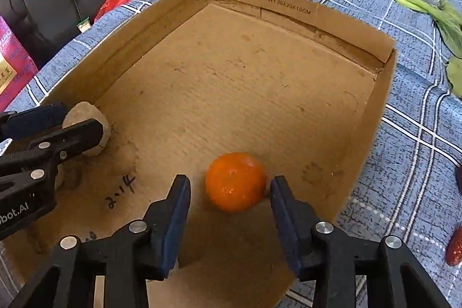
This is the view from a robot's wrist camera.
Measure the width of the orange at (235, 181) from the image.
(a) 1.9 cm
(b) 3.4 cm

(b)

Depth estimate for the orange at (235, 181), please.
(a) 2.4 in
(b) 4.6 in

(b)

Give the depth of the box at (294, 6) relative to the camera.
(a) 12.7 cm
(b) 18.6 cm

(b)

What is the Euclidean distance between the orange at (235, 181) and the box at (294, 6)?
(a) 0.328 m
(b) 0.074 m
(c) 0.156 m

(c)

